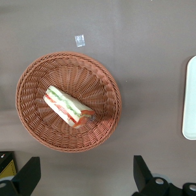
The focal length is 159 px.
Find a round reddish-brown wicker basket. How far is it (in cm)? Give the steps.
Position in the image: (35, 122)
Edges: (15, 102), (121, 102)
Size in the image = 121 - 15 = 106 px
True size: about 29.7 cm
Distance from the camera = focal length * true size / size in the image = 159 * 29.7 / 106 = 44.6 cm
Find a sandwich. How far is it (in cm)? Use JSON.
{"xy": [68, 107], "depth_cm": 39.7}
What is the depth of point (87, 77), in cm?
46.7
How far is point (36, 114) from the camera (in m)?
0.496
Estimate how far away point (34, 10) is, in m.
0.433
